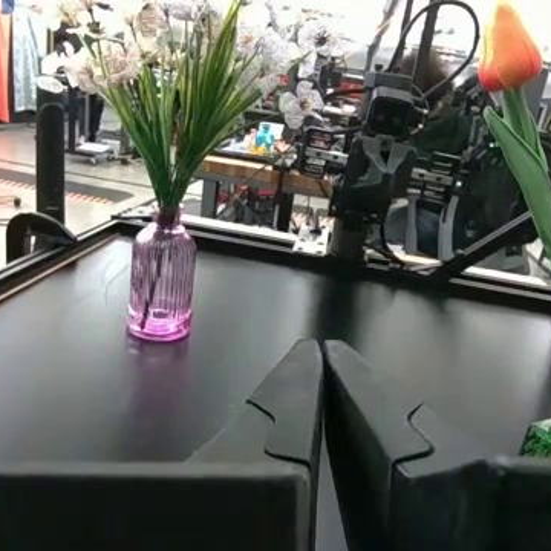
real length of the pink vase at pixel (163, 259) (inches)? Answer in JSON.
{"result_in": 5.0}
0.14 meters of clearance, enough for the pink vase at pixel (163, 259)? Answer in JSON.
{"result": true}
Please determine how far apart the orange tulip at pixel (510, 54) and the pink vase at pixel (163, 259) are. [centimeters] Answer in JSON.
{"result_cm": 32.2}
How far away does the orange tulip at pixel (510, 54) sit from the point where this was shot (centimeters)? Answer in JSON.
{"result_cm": 25.4}
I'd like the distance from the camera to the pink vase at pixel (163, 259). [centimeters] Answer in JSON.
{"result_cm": 45.9}
